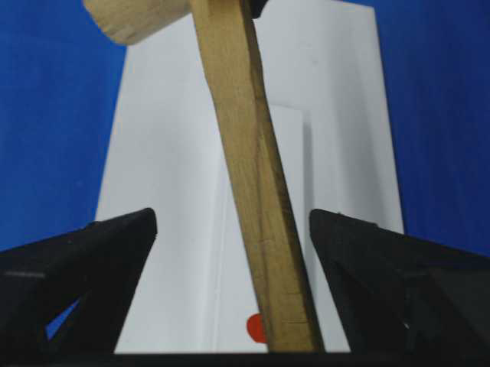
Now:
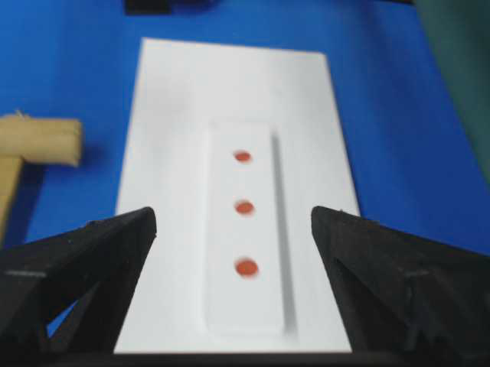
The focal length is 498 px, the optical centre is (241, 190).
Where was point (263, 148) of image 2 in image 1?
[293, 144]
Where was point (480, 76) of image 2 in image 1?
out of view
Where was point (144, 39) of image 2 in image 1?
out of view
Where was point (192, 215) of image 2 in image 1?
[197, 233]
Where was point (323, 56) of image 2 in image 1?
[370, 11]
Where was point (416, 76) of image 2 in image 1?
[482, 48]
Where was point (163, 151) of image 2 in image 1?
[162, 137]
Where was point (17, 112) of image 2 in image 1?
out of view
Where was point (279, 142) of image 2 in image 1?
[311, 133]
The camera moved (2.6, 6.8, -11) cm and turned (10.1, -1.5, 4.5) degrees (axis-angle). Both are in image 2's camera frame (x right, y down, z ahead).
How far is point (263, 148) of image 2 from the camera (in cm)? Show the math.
Same point in image 1: (293, 144)
Lens distortion: small
Corrected for the turn = (293, 144) rotated by (-10.1, 1.5, -4.5) degrees = (306, 227)
Parallax in y = 227 - 148 = 79 px
Pixels from centre = 227 - 190 = 37 px
Depth = (focal length * move down - pixels from centre * move ahead) / parallax = (498 * 6.8 - 37 * (-11)) / 79 = (3386.4 - (-407)) / 79 = 3793.4 / 79 = 48.0 cm
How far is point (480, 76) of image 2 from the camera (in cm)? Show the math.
Same point in image 1: out of view, so can't triangulate
Depth ≈ 56.7 cm
